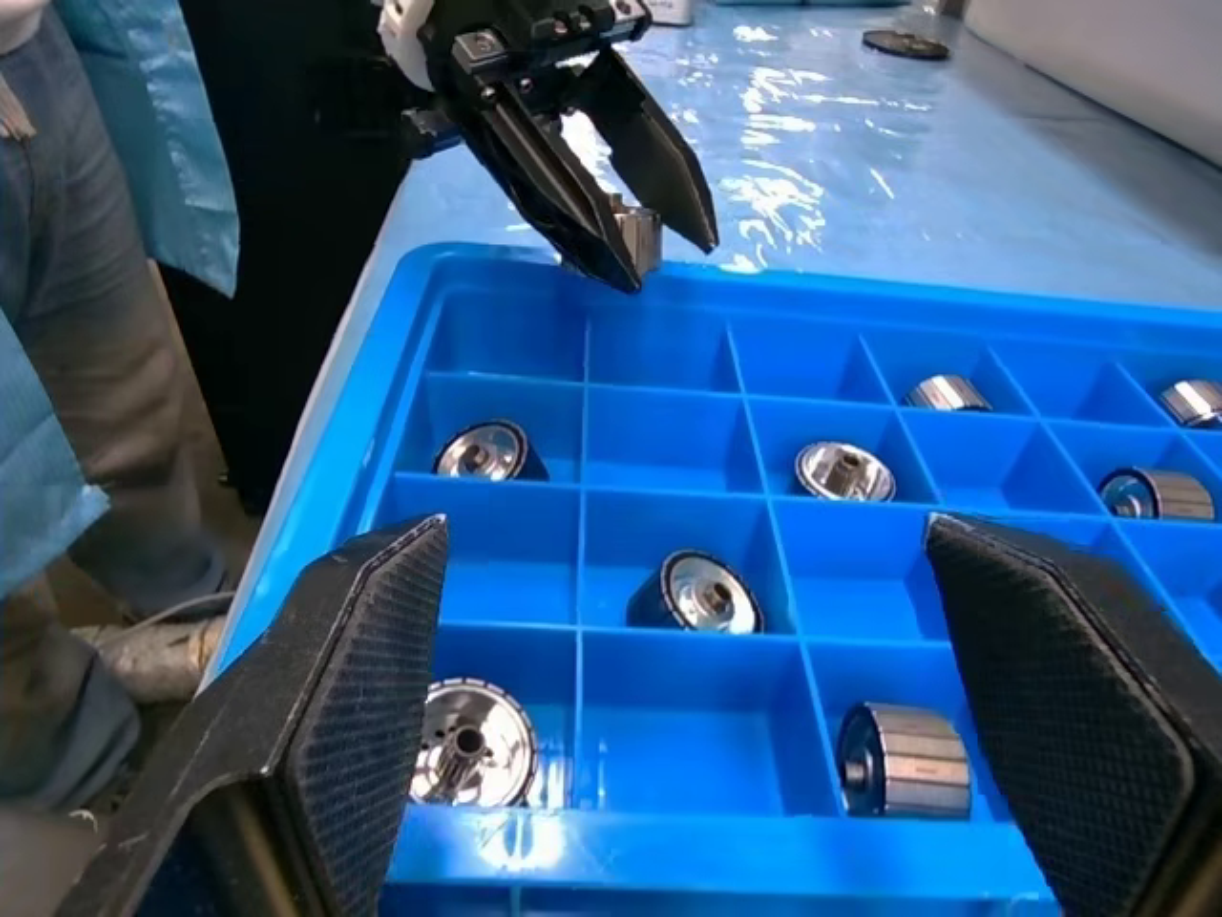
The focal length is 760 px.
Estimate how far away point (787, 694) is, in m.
0.19
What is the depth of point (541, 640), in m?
0.18
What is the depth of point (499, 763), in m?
0.17
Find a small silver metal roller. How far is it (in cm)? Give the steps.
Position in the image: (833, 469)
Endpoints: (795, 468), (892, 474)
Apparent size = √((892 − 795)² + (474 − 468)²) = 97 px
Actual size ≈ 3.2 cm
Distance = focal length × actual size ÷ apparent size = 760 × 3.2 ÷ 97 = 25.1 cm
